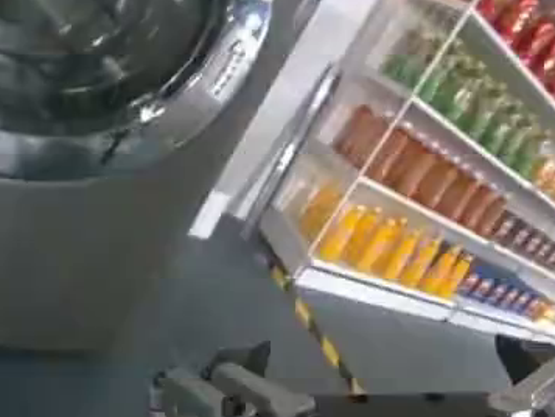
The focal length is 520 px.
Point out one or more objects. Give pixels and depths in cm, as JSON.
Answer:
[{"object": "stocked shelf", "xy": [481, 133], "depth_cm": 169.0}]

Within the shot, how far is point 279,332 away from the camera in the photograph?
139.9 cm

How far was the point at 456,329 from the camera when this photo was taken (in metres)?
2.217

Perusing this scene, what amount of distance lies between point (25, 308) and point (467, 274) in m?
1.831

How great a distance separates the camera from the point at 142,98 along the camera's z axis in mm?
758

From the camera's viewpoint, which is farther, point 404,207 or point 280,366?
point 404,207

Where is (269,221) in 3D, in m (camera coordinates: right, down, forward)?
(-0.020, 0.048, 1.869)

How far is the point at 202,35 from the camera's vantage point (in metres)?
0.746

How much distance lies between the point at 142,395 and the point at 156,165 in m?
0.412

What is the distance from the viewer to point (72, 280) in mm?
856

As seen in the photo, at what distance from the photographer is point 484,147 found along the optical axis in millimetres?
1727

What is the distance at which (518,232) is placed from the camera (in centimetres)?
220.2

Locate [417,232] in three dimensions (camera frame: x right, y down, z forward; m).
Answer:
(0.532, 0.091, 1.900)

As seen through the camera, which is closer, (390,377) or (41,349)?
(41,349)

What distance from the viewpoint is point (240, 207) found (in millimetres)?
1847

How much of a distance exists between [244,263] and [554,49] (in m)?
1.275

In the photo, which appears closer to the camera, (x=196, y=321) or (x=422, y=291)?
(x=196, y=321)

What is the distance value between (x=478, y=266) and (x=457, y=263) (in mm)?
310
